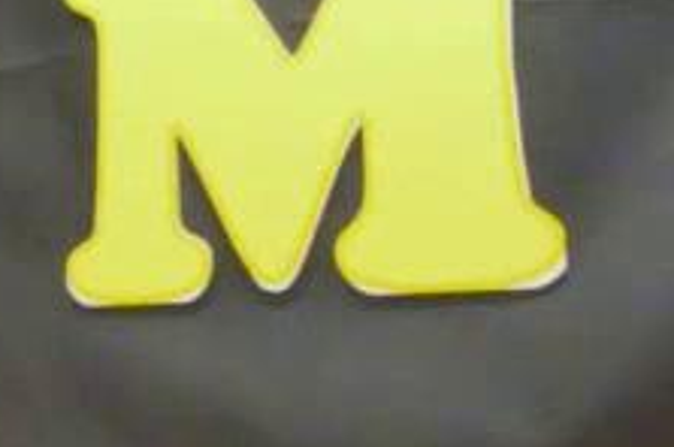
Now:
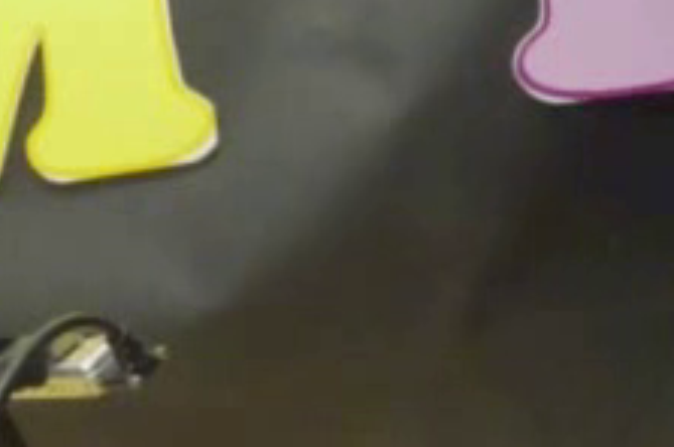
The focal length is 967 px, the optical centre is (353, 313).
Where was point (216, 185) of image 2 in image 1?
[554, 315]
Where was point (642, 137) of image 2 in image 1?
out of view
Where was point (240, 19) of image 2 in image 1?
[592, 131]
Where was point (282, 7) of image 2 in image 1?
[643, 124]
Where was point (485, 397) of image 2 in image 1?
out of view
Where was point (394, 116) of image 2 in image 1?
out of view
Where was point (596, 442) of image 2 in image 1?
out of view
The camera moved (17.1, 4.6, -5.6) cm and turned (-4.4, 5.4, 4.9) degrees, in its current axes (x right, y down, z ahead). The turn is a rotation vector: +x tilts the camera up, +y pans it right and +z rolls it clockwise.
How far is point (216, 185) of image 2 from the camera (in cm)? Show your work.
Same point in image 1: (554, 315)
Lens distortion: too large to triangulate
Depth by eye ≈ 68.8 cm
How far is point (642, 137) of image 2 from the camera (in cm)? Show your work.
Same point in image 1: out of view, so can't triangulate
Depth by eye ≈ 63.3 cm
